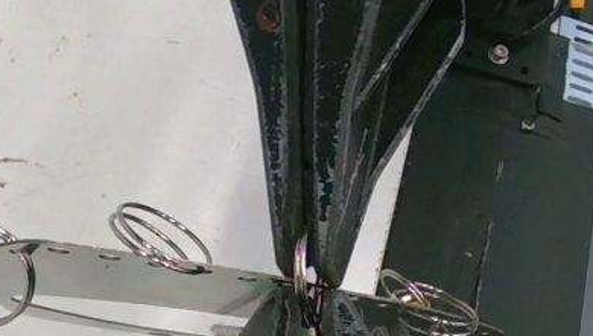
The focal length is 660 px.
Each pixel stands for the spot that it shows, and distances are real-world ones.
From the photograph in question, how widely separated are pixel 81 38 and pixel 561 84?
0.326m

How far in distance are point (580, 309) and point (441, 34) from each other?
29.4cm

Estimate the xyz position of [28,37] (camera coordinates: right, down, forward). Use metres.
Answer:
(-0.173, -0.084, 0.438)

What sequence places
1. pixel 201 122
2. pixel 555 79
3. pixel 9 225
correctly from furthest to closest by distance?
pixel 555 79 > pixel 201 122 > pixel 9 225

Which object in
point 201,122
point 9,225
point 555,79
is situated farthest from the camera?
point 555,79

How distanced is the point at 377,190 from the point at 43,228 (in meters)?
0.202

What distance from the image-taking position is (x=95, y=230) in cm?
39.0

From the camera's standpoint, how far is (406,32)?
0.147 meters

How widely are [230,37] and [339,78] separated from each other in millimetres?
336

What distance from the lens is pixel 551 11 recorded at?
471mm

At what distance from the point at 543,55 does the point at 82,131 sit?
1.029ft

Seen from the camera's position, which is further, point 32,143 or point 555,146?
point 555,146

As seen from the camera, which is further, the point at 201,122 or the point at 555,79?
the point at 555,79

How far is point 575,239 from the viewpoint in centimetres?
41.5

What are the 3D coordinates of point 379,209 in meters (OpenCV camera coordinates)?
(0.052, 0.026, 0.412)

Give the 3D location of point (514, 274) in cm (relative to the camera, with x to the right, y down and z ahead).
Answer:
(13.6, 6.6, 40.2)

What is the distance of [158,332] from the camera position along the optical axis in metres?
0.368

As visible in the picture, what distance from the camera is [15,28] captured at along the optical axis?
44.0cm

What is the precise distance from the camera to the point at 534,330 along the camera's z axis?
38.9 cm

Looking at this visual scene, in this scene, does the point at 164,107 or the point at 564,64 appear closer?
the point at 164,107

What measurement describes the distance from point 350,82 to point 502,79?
1.160ft

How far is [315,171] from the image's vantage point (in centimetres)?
13.3

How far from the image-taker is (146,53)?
17.38 inches
